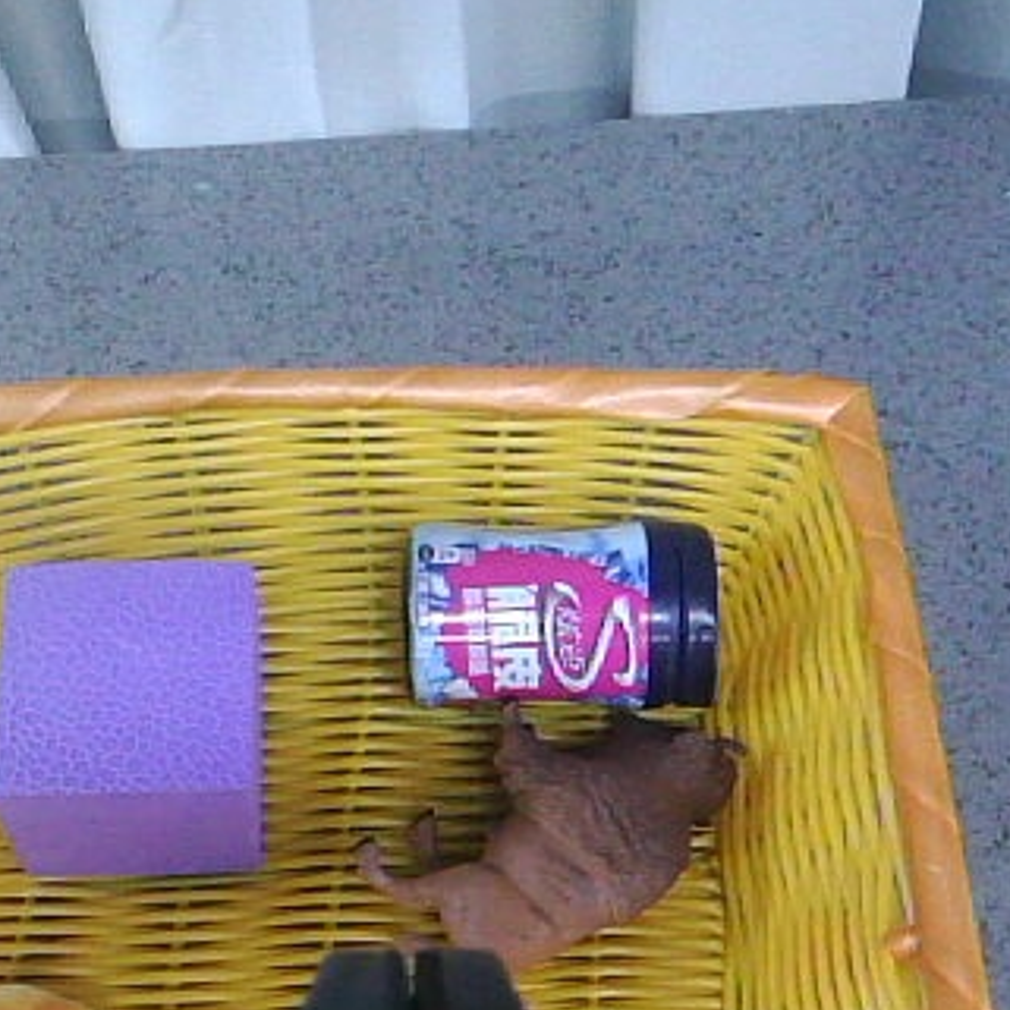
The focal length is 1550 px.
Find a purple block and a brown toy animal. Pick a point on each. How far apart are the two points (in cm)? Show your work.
Purple block: pixel (127, 722), depth ≈ 35.5 cm
Brown toy animal: pixel (589, 847), depth ≈ 37.0 cm
Gap across the image ≈ 11.2 cm
Depth gap = 37.0 − 35.5 = 1.5 cm
Total distance = √(gap across the image² + depth gap²) = √(11.2² + 1.5²) = 11.3 cm
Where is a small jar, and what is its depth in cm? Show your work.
Location: (539, 615)
Opposite edges: (410, 613), (715, 613)
Apparent size = 715 − 410 = 305 px
True size ≈ 7.6 cm
Distance = focal length × true size ÷ apparent size = 1550 × 7.6 ÷ 305 = 38.6 cm
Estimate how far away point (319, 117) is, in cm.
54.4
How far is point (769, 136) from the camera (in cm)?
53.8
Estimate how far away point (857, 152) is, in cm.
53.1
